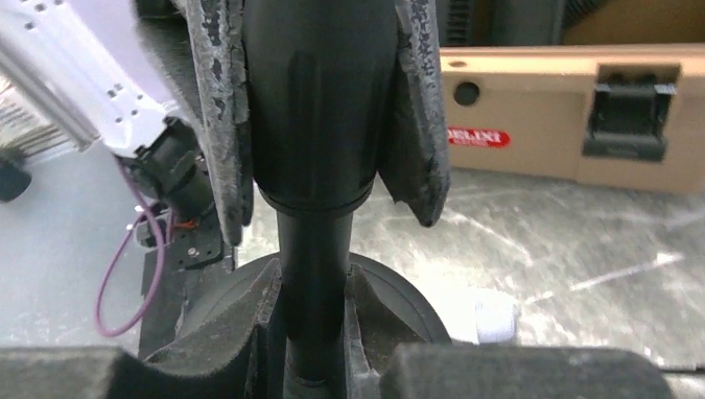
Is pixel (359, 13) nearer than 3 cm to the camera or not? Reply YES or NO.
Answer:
NO
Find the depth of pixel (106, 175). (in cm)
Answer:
73 cm
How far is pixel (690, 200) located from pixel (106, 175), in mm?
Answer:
787 mm
